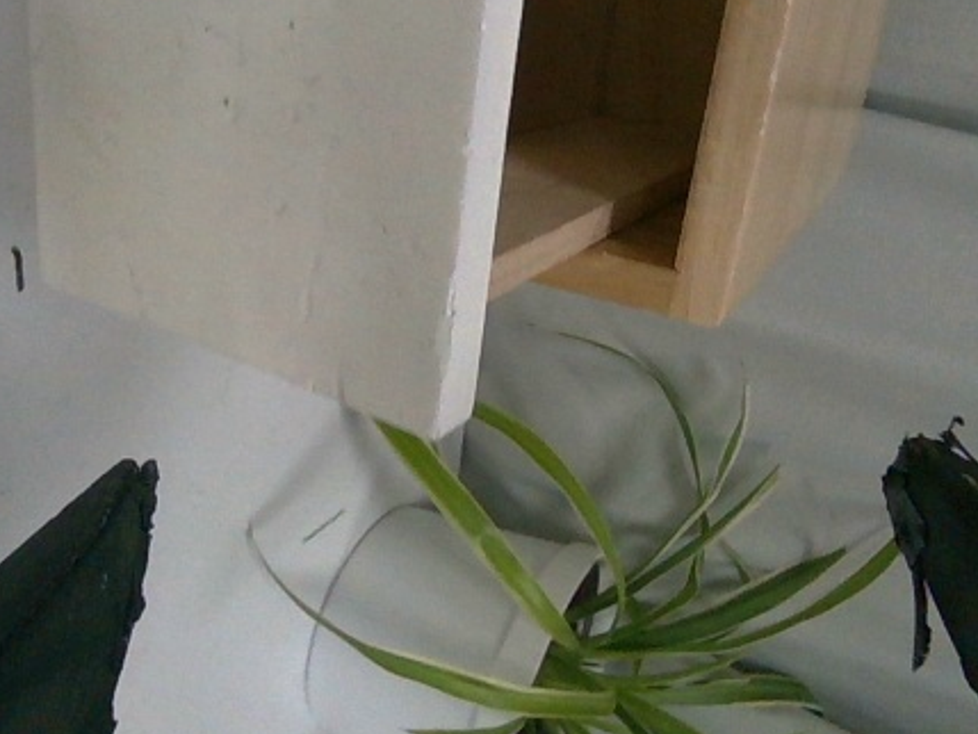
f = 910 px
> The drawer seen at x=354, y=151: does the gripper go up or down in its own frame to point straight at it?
Up
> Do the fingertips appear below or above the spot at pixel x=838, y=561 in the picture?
Above
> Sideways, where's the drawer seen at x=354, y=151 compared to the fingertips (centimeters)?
Left: 1.5 cm
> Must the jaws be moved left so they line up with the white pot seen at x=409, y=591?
Yes
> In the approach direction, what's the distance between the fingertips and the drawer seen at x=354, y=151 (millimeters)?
27 mm
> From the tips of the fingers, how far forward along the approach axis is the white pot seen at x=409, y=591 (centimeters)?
26.0 cm
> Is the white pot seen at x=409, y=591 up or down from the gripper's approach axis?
Down
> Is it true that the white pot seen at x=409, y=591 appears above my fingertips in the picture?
No
